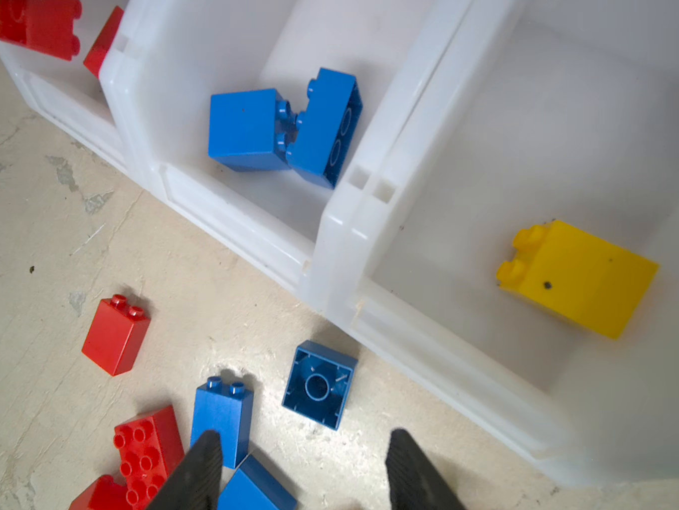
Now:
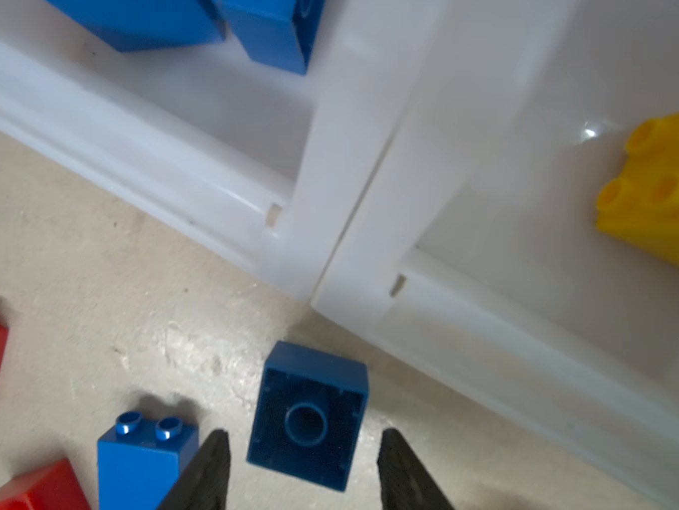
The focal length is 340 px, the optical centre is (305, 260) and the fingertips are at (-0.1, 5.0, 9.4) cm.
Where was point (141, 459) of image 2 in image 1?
[220, 403]
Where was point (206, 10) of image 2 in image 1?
[283, 161]
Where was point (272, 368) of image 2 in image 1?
[301, 350]
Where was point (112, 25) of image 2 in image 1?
[235, 163]
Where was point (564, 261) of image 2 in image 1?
[480, 306]
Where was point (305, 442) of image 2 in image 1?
[315, 398]
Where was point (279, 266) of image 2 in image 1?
[308, 294]
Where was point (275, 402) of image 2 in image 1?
[300, 373]
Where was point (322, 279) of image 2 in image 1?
[328, 303]
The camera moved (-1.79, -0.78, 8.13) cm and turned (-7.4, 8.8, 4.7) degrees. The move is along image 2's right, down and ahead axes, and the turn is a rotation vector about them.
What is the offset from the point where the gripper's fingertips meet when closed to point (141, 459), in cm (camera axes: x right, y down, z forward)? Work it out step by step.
In image 1: (220, 403)
Lens distortion: small
Without the rotation = (220, 403) rotated by (7.4, -8.8, -4.7) degrees = (178, 368)
Parallax in y = 368 − 459 = -91 px
Pixels from centre = 368 − 260 = 108 px
Depth = (focal length × move down − pixels from centre × move ahead) ÷ parallax = (340 × (-0.78) − 108 × 8.13) ÷ (-91) = (-265.2 − 878.04) ÷ (-91) = -1143.24 ÷ (-91) = 12.6 cm
Right of the camera ≈ -6.0 cm
Down from the camera ≈ 7.0 cm
From the fingertips = (right, down, depth) − fingertips = (-6.0, 7.0, 12.6) − (-0.1, 5.0, 9.4) = (-5.9, 2.0, 3.2) cm
Would closing now pinch that exact spot? no
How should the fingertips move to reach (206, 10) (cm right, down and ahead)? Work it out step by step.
In image 1: (283, 161)
Lens distortion: small
Without the rotation = (283, 161) rotated by (7.4, -8.8, -4.7) degrees = (217, 113)
Parallax in y = 113 − 10 = 103 px
Pixels from centre = 113 − 260 = -147 px
Depth = (focal length × move down − pixels from centre × move ahead) ÷ parallax = (340 × (-0.78) − (-147) × 8.13) ÷ 103 = (-265.2 − (-1195.11)) ÷ 103 = 929.91 ÷ 103 = 9.0 cm
Right of the camera ≈ -2.6 cm
Down from the camera ≈ -6.2 cm
From the fingertips = (right, down, depth) − fingertips = (-2.6, -6.2, 9.0) − (-0.1, 5.0, 9.4) = (-2.5, -11.2, -0.4) cm
Would closing now pinch that exact spot? no
